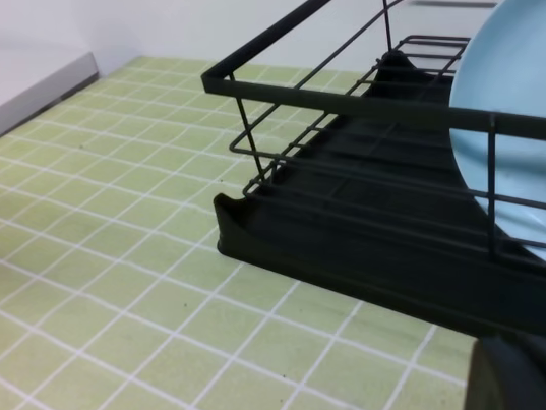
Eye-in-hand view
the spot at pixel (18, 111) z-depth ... 96.4 centimeters
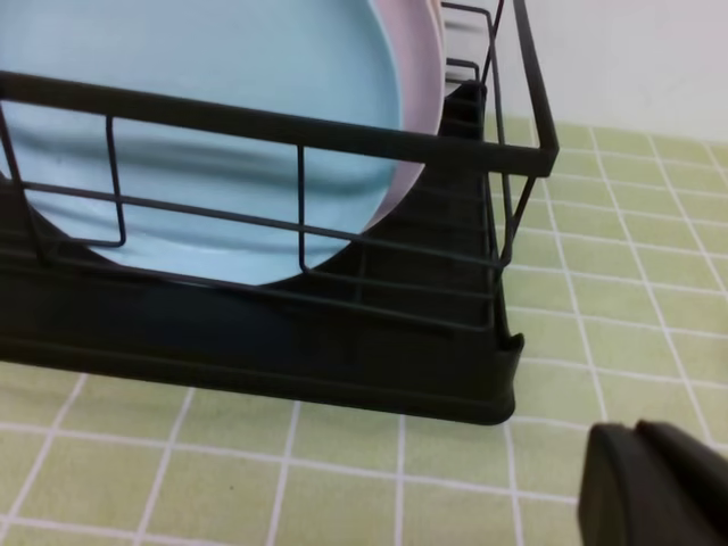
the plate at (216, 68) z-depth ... 36.3 centimeters
